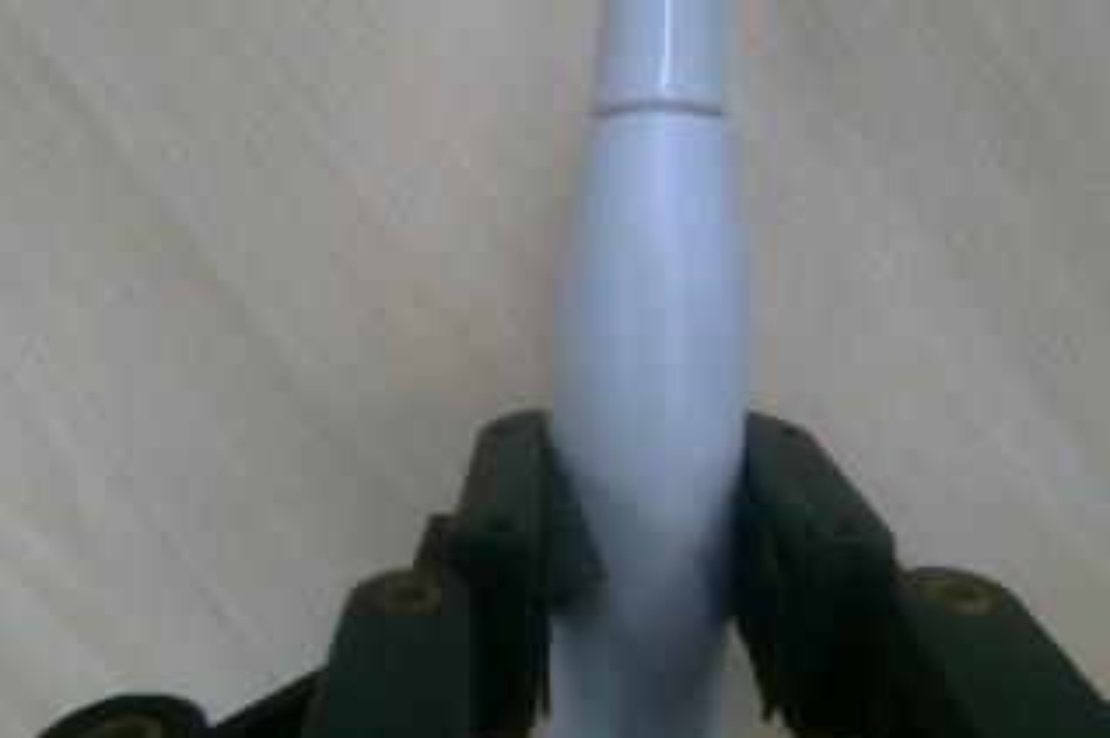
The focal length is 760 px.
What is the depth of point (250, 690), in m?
0.134
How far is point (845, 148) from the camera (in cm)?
12.7
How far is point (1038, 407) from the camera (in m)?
0.130
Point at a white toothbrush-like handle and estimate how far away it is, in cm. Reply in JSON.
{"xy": [649, 421], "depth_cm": 8.3}
